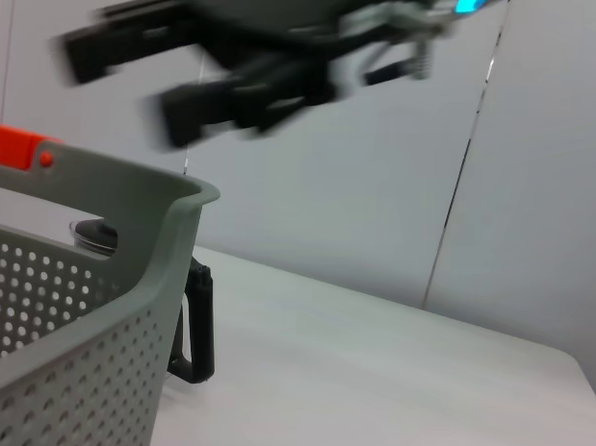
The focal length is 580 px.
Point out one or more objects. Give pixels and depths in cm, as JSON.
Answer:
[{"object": "black handle", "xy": [196, 324], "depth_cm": 43.2}]

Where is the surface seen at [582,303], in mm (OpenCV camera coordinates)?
(368, 105, 773)

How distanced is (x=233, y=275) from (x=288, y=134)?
210 millimetres

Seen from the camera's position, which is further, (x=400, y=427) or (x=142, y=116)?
(x=142, y=116)

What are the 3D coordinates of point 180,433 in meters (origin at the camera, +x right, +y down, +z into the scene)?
(-0.082, 0.148, 0.411)

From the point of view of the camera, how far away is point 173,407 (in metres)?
0.440

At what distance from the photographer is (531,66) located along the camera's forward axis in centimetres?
74.0

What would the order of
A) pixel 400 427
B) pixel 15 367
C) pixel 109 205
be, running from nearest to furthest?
1. pixel 15 367
2. pixel 109 205
3. pixel 400 427

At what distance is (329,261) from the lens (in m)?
0.836

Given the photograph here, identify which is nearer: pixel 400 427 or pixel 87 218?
pixel 400 427

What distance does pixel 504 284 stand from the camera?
78.9 centimetres

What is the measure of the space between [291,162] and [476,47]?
27.9 centimetres

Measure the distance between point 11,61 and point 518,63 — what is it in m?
0.602

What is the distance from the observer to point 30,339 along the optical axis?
14.49 inches

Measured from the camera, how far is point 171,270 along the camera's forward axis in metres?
0.262

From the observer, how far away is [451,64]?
75.7 centimetres

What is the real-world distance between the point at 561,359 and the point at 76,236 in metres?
0.589

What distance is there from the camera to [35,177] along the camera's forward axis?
35.5 centimetres
